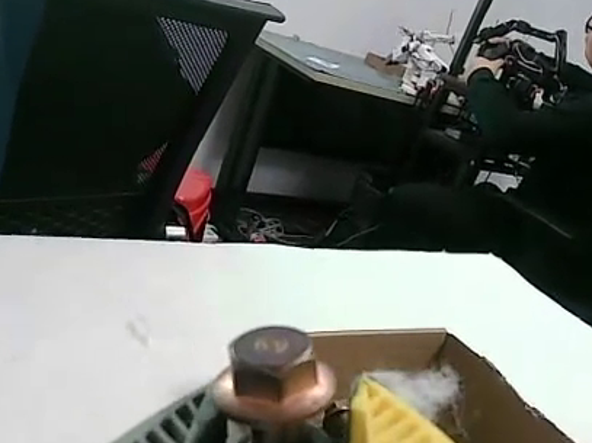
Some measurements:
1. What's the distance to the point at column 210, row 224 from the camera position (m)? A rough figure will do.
1.93 meters
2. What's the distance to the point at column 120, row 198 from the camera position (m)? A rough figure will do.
0.71 meters
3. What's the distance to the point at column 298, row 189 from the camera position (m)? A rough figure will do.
2.12 meters
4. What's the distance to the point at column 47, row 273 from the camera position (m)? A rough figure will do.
0.43 meters
